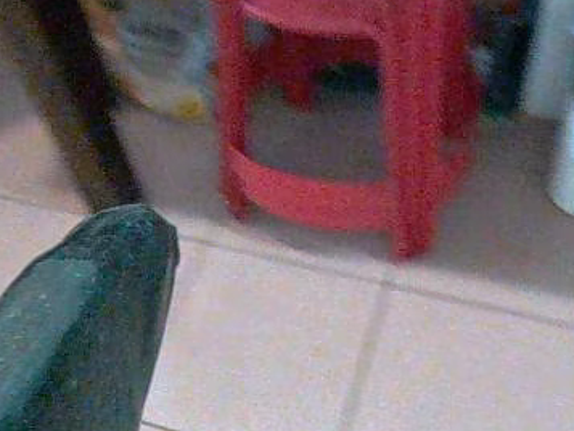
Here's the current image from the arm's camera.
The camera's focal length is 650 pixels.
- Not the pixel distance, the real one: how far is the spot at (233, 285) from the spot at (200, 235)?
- 11.0 cm
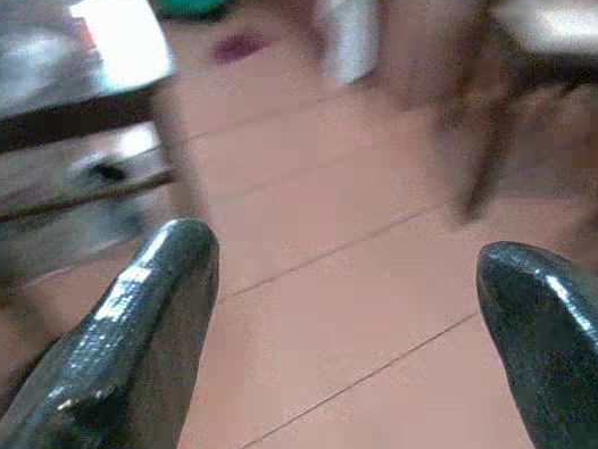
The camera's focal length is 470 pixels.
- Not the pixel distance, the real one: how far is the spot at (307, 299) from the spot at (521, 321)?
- 85.1 cm
